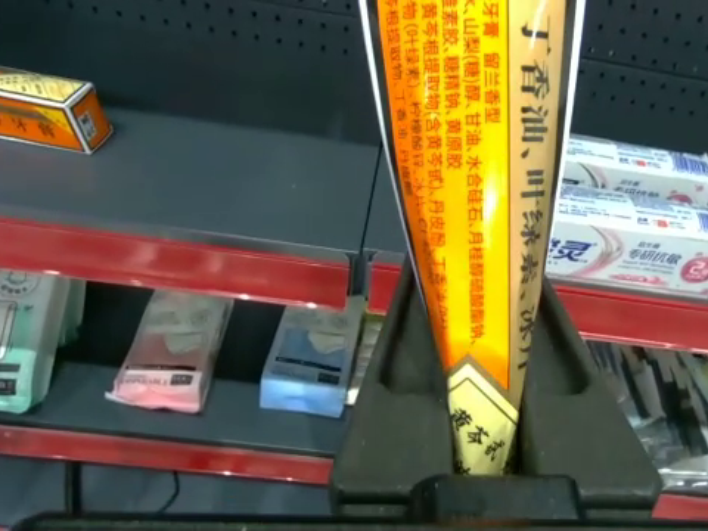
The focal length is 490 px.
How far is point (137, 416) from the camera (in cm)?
67.8
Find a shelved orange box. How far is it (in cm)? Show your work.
Pixel: (22, 101)
Edges: (25, 141), (37, 74)
Size in the image = √((37 − 25)² + (141 − 74)²) = 68 px
Physical size ≈ 5.6 cm
Depth = focal length × physical size / size in the image = 490 × 5.6 / 68 = 40.4 cm
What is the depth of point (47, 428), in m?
0.656
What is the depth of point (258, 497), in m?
1.000
